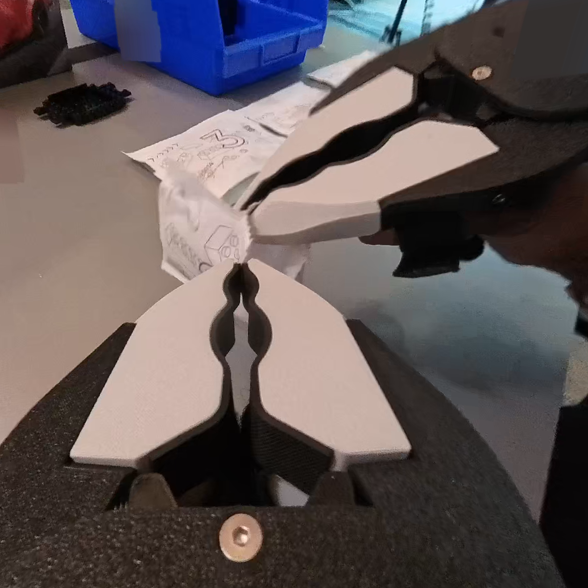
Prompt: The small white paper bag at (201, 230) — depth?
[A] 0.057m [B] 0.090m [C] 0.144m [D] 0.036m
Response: [C] 0.144m

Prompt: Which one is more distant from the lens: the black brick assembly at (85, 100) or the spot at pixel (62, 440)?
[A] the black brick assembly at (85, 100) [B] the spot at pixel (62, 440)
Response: [A] the black brick assembly at (85, 100)

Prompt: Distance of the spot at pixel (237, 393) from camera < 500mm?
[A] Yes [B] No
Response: [A] Yes

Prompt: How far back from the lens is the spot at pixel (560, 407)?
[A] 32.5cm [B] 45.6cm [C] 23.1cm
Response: [C] 23.1cm

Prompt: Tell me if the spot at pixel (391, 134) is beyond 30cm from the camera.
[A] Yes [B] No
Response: [B] No

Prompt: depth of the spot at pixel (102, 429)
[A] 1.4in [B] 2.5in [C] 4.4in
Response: [B] 2.5in

